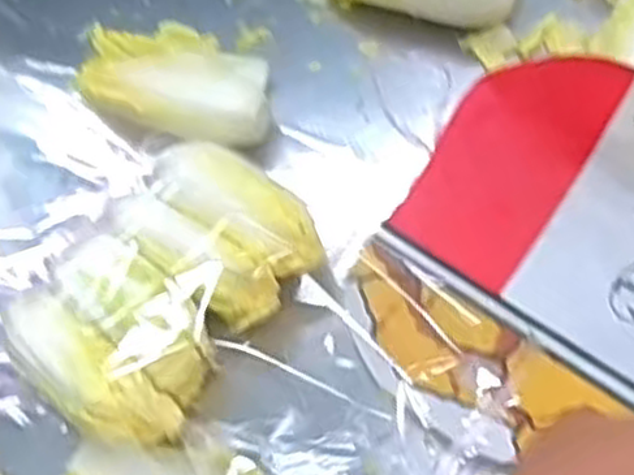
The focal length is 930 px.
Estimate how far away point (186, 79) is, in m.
0.612
